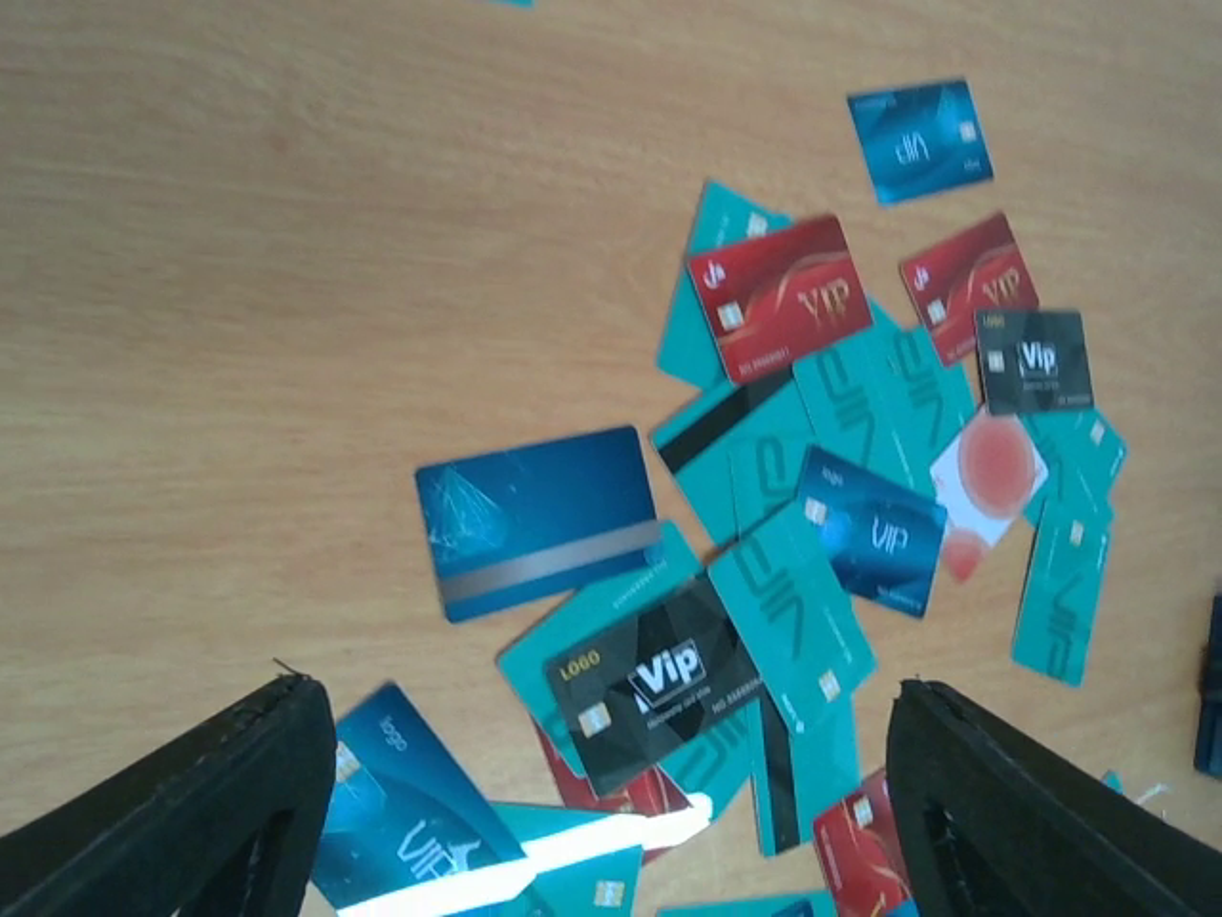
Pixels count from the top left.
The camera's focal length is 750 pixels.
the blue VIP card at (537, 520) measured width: 5.2 cm
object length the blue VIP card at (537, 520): 8.5 cm
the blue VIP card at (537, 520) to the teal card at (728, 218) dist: 14.9 cm
